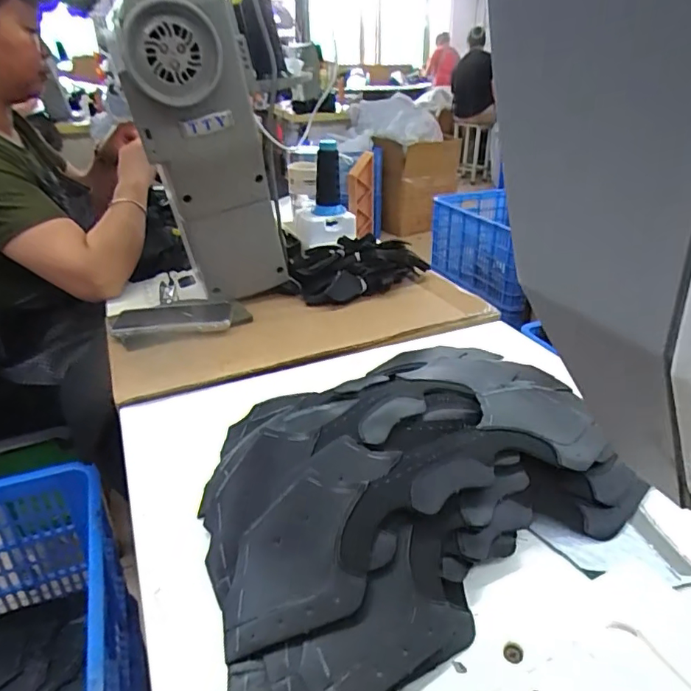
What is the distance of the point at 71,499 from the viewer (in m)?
0.787

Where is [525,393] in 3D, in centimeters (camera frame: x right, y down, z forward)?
(17.4, 4.7, 51.3)

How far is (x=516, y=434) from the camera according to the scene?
455mm

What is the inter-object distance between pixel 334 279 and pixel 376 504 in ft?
1.617

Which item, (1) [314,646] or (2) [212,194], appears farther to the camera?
(2) [212,194]

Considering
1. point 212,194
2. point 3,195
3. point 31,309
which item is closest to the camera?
point 212,194

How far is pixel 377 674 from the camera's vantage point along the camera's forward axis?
0.335 meters

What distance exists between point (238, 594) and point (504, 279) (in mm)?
1699

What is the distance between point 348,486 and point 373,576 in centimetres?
6.8

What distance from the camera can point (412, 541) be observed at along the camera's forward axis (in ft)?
1.288

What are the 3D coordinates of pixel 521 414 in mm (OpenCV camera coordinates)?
(158, 62, 479)

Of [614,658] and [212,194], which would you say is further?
[212,194]

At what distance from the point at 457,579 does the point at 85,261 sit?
2.401ft

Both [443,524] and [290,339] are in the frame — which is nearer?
[443,524]

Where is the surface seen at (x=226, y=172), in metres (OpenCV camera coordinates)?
(-0.165, -0.240, 0.739)

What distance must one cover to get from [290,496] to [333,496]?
34mm

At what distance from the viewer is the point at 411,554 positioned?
15.18 inches

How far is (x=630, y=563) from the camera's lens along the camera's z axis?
0.409m

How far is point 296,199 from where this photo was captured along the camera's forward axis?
100.0cm

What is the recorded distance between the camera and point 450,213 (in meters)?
2.143

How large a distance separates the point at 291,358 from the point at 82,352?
56.6 cm

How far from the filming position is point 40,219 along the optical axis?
847 millimetres

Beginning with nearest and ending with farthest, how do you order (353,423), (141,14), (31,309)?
(353,423) < (141,14) < (31,309)
